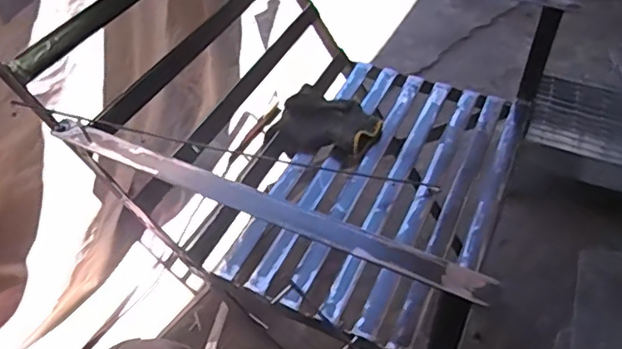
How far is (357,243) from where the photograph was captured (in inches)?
16.30

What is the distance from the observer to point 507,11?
162.0cm

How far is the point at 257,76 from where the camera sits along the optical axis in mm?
713

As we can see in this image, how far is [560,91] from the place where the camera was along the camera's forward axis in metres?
1.170

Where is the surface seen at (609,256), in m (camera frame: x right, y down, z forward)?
(0.593, 0.163, 1.108)

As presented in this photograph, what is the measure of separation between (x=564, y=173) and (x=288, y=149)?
743 mm

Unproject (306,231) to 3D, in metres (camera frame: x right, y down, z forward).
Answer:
(-0.003, 0.043, 0.425)

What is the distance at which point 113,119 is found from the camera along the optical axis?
0.543 m

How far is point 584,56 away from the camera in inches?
63.65

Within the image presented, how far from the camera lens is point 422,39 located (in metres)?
1.504

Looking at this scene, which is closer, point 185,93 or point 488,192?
point 488,192

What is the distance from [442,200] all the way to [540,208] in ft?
2.205

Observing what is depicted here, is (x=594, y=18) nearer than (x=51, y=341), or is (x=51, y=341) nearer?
(x=51, y=341)

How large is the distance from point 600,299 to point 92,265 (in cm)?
94.6

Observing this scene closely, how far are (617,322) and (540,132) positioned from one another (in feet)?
1.315

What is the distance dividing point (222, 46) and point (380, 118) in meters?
0.580

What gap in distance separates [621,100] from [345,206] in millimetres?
829

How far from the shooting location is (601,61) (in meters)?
1.580

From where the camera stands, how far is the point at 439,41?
1.505 meters

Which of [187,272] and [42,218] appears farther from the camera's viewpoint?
[187,272]

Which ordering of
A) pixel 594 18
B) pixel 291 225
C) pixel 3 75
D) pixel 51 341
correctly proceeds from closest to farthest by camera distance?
1. pixel 291 225
2. pixel 3 75
3. pixel 51 341
4. pixel 594 18

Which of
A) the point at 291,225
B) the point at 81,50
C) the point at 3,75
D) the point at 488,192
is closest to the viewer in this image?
the point at 291,225

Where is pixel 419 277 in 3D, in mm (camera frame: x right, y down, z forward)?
(78, 74, 398)
